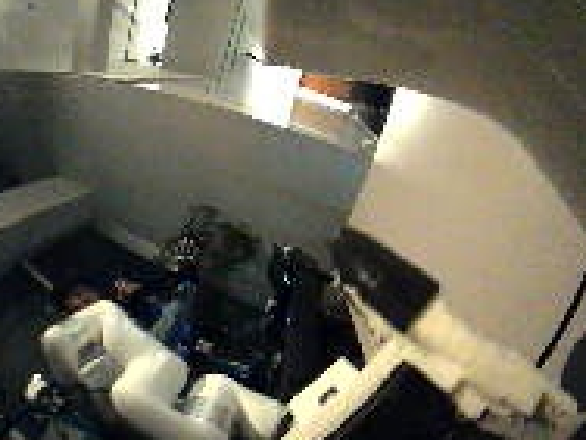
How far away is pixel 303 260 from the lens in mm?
1228

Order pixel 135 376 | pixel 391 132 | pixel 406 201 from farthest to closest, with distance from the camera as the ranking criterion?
pixel 391 132 > pixel 406 201 > pixel 135 376

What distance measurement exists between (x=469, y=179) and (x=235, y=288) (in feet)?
9.010

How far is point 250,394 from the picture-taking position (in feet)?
1.194

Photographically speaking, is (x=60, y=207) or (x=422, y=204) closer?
(x=422, y=204)

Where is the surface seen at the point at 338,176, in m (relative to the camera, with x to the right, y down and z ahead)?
(0.393, -0.374, 2.003)

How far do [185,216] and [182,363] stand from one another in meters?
2.266

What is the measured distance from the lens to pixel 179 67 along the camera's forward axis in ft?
11.380

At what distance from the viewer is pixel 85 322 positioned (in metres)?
0.333

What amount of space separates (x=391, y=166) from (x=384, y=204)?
133mm

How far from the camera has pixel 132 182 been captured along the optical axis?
2.296 metres

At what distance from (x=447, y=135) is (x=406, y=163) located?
0.556 ft

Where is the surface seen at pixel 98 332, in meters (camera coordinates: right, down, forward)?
(-0.374, 0.225, 0.341)

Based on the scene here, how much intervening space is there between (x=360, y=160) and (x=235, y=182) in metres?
1.134

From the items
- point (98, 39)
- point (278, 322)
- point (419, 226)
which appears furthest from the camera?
point (98, 39)

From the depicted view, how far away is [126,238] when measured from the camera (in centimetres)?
266.2

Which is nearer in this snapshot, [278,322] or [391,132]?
[391,132]

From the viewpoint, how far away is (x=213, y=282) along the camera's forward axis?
273.7cm

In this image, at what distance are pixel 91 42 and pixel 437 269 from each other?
372.3 centimetres

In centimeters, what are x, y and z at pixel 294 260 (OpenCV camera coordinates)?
(0.9, 20.3, 117.2)

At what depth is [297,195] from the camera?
6.963 feet

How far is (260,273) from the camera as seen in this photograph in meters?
2.572

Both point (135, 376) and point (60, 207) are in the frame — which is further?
point (60, 207)
